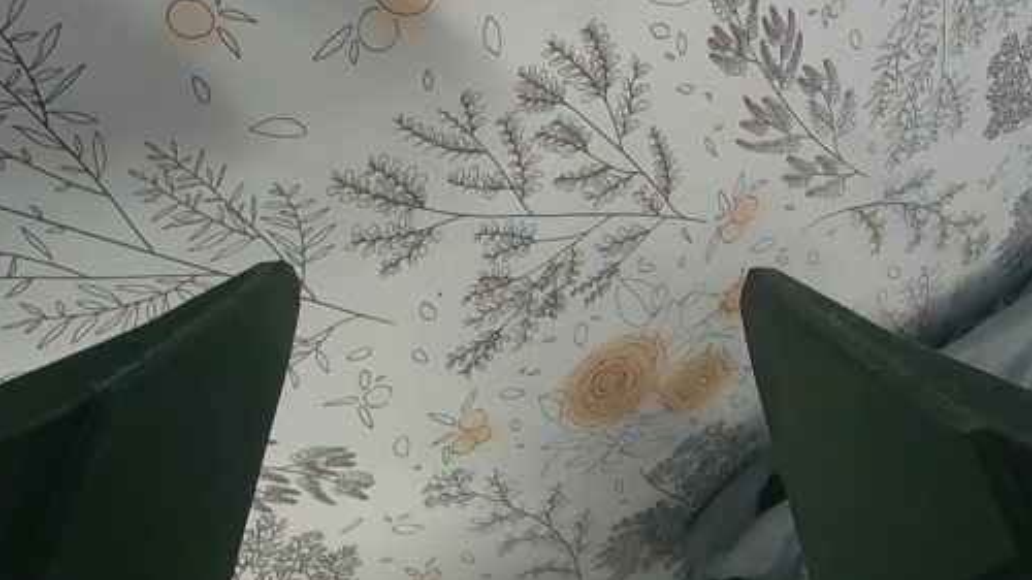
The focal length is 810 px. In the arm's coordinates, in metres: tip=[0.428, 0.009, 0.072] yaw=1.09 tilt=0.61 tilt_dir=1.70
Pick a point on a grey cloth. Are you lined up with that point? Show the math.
Grey cloth: pixel (762, 558)
Spot straight below the gripper: (407, 161)
Gap right in the image ≈ 0.135 m
Gap up in the image ≈ -0.220 m
Image right, in the arm's axes = (cos(yaw), sin(yaw)) = (cos(1.09), sin(1.09)) = (0.462, 0.887)
Image up, in the arm's axes = (-sin(yaw), cos(yaw)) = (-0.887, 0.462)
Move = gap right × image right + gap up × image up = 0.135 × (0.462, 0.887) + (-0.220) × (-0.887, 0.462) = (0.258, 0.018) m
New position = tip + move = (0.428, 0.009) + (0.258, 0.018) = (0.686, 0.027) m
Distance to move = √(0.258² + 0.018²) = 0.259 m
Lined up (within 0.02 m)? 0.259 ≥ 0.02, so no
